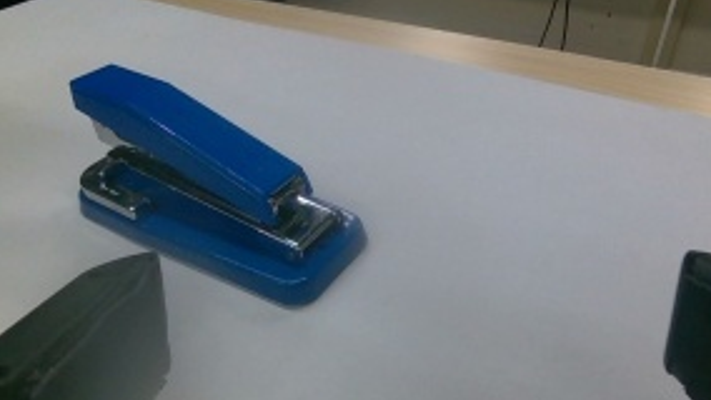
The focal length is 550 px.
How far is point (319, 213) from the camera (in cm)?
21.1
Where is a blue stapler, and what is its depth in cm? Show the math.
Position in the image: (194, 188)
Opposite edges: (171, 256), (236, 126)
Size in the image = sqrt((236 - 171)^2 + (256 - 126)^2) = 145 px
Physical size ≈ 5.9 cm
Depth = focal length * physical size / size in the image = 550 * 5.9 / 145 = 22.4 cm
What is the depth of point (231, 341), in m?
0.189
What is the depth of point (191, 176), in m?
0.211
